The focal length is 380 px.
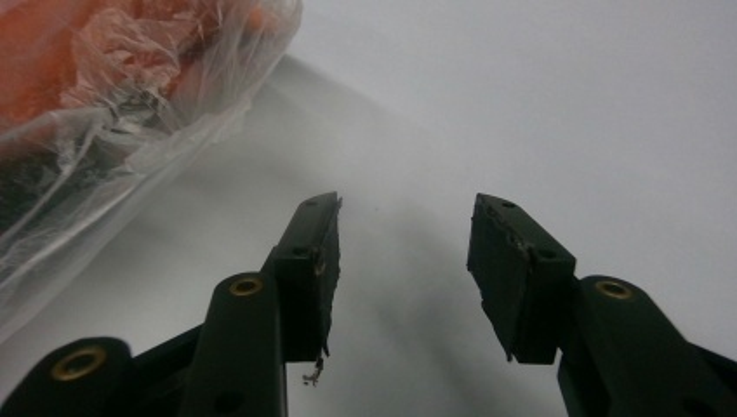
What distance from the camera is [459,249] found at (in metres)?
0.156

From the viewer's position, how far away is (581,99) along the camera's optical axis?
20.1 cm

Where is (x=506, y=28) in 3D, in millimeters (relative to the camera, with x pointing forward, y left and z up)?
(228, -84, 109)

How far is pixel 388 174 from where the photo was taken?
17.2cm

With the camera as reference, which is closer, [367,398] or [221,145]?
[367,398]

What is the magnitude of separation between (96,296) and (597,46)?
0.282 metres

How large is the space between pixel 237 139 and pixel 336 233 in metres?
0.104

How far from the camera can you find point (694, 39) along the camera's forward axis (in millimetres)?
230

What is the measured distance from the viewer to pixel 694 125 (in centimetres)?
19.5

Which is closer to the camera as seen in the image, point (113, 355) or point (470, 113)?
point (113, 355)

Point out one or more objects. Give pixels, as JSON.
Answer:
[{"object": "bag", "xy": [131, 112]}]

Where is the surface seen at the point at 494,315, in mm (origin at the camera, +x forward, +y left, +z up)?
(90, -30, -26)

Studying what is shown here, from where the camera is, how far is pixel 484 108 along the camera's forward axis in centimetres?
19.5

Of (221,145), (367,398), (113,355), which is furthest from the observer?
(221,145)

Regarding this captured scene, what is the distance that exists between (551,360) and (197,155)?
157 mm

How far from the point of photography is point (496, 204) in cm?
9.6

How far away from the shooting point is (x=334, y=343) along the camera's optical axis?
0.135 m

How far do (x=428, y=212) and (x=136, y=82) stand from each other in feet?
0.405
